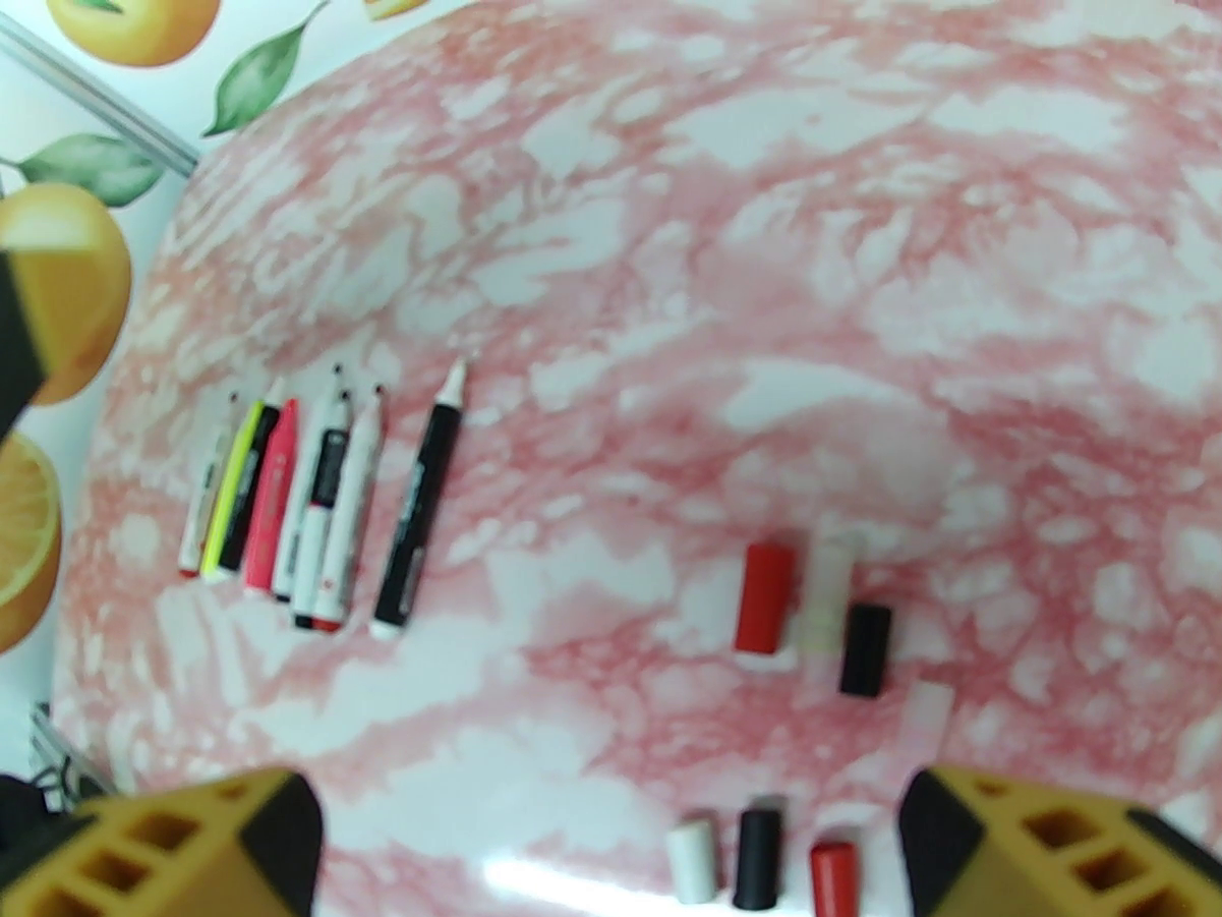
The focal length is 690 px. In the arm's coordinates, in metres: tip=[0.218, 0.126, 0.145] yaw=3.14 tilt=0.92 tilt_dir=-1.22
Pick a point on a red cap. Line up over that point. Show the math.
Red cap: at (770, 562)
Spot straight below the gripper: (795, 769)
Error right in the image ~ -0.001 m
Error up in the image ~ 0.072 m
Image right, in the arm's axes = (cos(yaw), sin(yaw)) = (cos(3.14), sin(3.14)) = (-1.000, 0.002)
Image up, in the arm's axes = (-sin(yaw), cos(yaw)) = (-0.002, -1.000)
Move = error right * image right + error up * image up = -0.001 * (-1.000, 0.002) + 0.072 * (-0.002, -1.000) = (0.001, -0.072) m
New position = tip + move = (0.218, 0.126) + (0.001, -0.072) = (0.219, 0.054) m
Distance to move = sqrt(0.001**2 + (-0.072)**2) = 0.072 m
Lined up before the move (within 0.02 m)? 0.072 >= 0.02, so no
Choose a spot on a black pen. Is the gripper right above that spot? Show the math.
Black pen: at (418, 512)
Spot straight below the gripper: (795, 769)
Error right in the image ~ -0.157 m
Error up in the image ~ 0.114 m
Image right, in the arm's axes = (cos(yaw), sin(yaw)) = (cos(3.14), sin(3.14)) = (-1.000, 0.002)
Image up, in the arm's axes = (-sin(yaw), cos(yaw)) = (-0.002, -1.000)
Move = error right * image right + error up * image up = -0.157 * (-1.000, 0.002) + 0.114 * (-0.002, -1.000) = (0.157, -0.114) m
New position = tip + move = (0.218, 0.126) + (0.157, -0.114) = (0.375, 0.012) m
Distance to move = sqrt(0.157**2 + (-0.114)**2) = 0.194 m
Lined up (within 0.02 m)? 0.194 >= 0.02, so no
